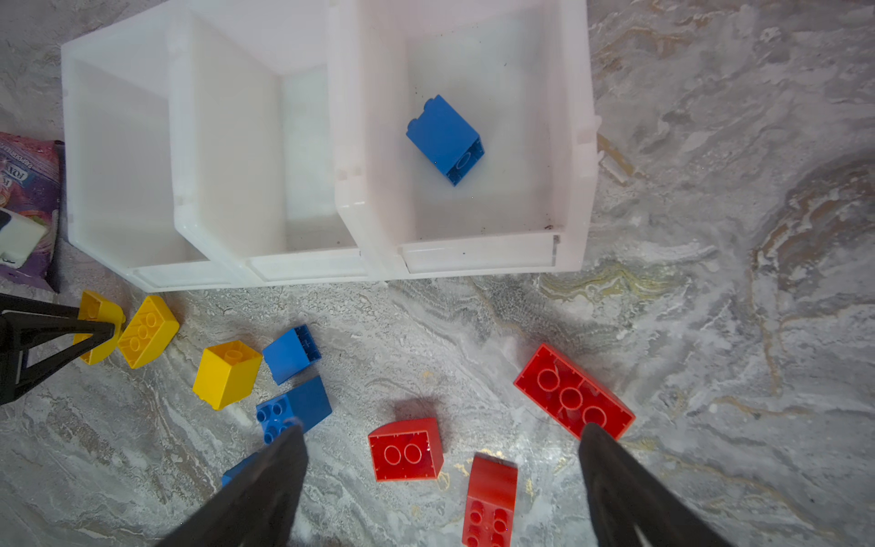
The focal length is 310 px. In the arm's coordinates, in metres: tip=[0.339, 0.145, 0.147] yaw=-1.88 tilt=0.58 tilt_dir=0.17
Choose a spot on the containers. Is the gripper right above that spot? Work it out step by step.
Containers: pixel (575, 141)
Going straight down, the gripper lands at: (490, 347)
Offset right in the picture ≈ 0.049 m
Offset up in the picture ≈ 0.103 m
Picture right, in the arm's axes = (cos(yaw), sin(yaw)) = (cos(-1.88), sin(-1.88)) = (-0.304, -0.953)
Picture up, in the arm's axes = (-sin(yaw), cos(yaw)) = (0.953, -0.304)
Move = offset right × picture right + offset up × picture up = 0.049 × (-0.304, -0.953) + 0.103 × (0.953, -0.304) = (0.083, -0.078) m
Target = tip + move = (0.339, 0.145) + (0.083, -0.078) = (0.422, 0.067) m
Length of the move = √(0.083² + (-0.078)²) = 0.114 m
Lined up (within 0.02 m)? 0.114 ≥ 0.02, so no
